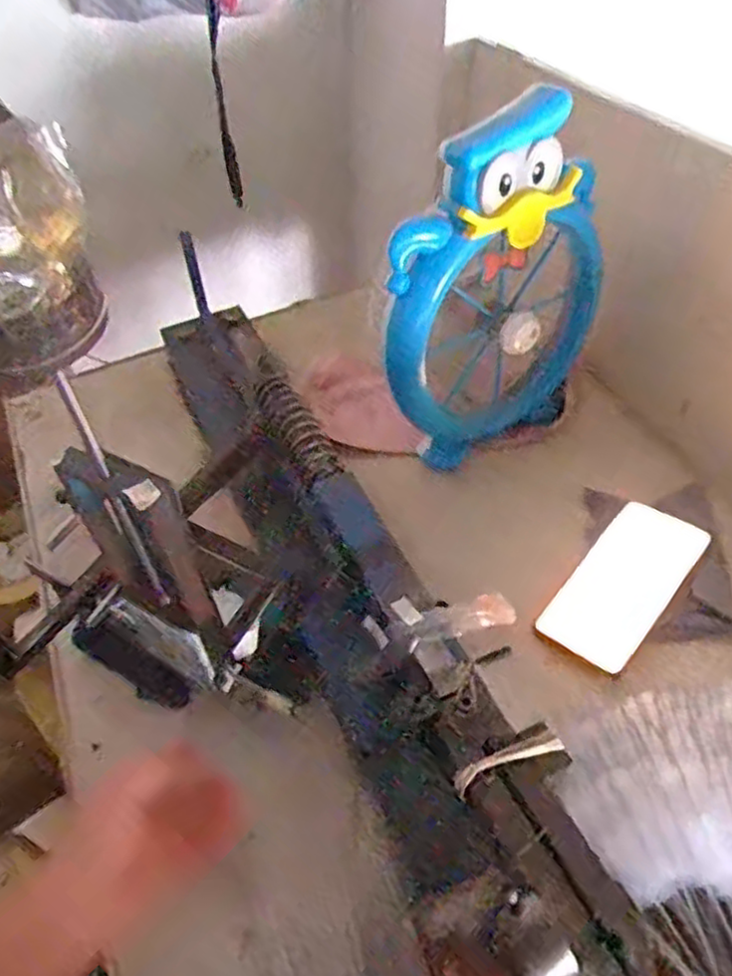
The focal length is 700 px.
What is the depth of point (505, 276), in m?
0.584
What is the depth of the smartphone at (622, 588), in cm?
57.7
